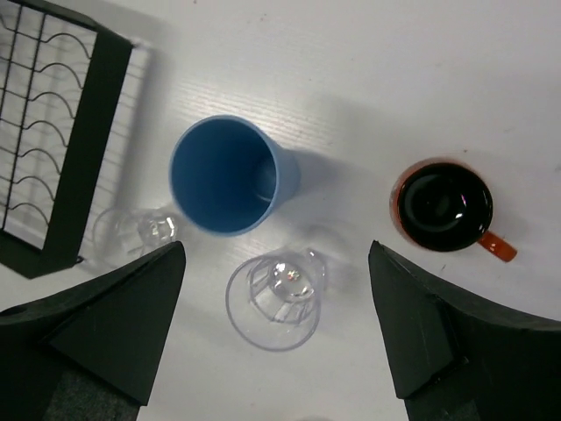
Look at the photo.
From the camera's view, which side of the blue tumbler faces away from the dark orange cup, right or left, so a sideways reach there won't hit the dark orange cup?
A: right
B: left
B
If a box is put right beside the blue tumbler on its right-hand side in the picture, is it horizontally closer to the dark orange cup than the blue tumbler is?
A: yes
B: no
A
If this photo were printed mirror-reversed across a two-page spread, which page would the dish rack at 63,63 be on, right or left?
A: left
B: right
B
